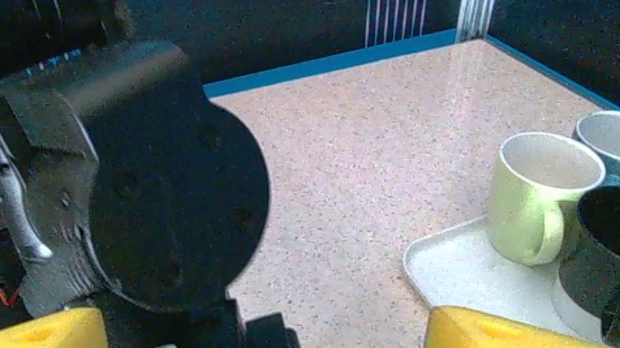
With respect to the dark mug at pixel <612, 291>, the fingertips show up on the left side of the frame.
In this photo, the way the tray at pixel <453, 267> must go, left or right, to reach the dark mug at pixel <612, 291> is right.
